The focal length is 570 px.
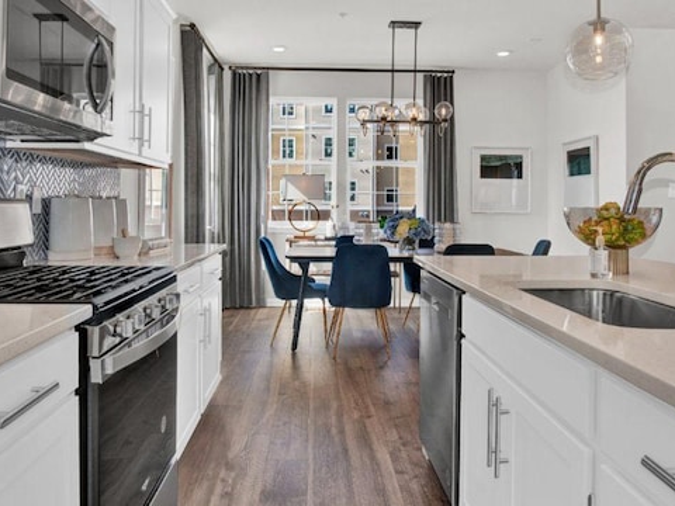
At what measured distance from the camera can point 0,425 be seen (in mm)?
890

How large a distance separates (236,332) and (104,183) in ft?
7.71

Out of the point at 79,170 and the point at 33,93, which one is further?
the point at 79,170

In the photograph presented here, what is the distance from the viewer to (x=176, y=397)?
7.16ft

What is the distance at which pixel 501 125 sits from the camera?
6.83 metres

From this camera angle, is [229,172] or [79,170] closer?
[79,170]

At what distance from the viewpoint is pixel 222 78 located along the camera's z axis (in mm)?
6457

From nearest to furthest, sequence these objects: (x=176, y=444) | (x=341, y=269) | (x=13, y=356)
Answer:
1. (x=13, y=356)
2. (x=176, y=444)
3. (x=341, y=269)

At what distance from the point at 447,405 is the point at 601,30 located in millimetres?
1667

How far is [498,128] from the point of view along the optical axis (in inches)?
269

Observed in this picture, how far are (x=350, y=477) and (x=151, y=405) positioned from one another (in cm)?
95

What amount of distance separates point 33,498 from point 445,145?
6.17 m

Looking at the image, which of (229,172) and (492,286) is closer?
(492,286)

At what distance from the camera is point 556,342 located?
1150 millimetres

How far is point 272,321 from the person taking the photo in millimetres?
5703

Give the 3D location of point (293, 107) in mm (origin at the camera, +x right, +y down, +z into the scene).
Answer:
(-532, -1748, 6783)

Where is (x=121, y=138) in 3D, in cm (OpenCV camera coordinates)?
(-94, -50, 246)

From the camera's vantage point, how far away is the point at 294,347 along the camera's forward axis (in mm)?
4406

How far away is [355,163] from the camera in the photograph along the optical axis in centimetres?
684

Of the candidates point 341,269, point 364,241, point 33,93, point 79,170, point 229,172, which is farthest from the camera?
point 229,172

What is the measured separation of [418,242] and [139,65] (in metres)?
2.85

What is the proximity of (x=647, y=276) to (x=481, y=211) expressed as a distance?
5.02 m

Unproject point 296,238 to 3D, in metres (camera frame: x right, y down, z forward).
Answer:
(-0.48, -0.17, 6.52)
